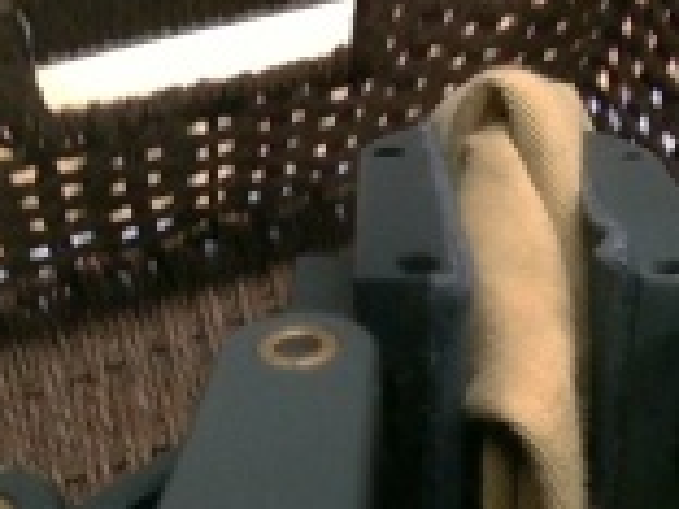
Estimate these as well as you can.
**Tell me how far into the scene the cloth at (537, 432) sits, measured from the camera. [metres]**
Somewhere near 0.074 m.

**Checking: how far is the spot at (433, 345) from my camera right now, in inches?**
That's 3.1 in.

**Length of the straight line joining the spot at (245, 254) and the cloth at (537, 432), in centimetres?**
approx 22.9 cm

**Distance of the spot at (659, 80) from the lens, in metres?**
About 0.268 m from the camera.

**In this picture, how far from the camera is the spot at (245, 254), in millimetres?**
About 299 mm from the camera.

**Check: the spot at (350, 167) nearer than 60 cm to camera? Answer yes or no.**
yes

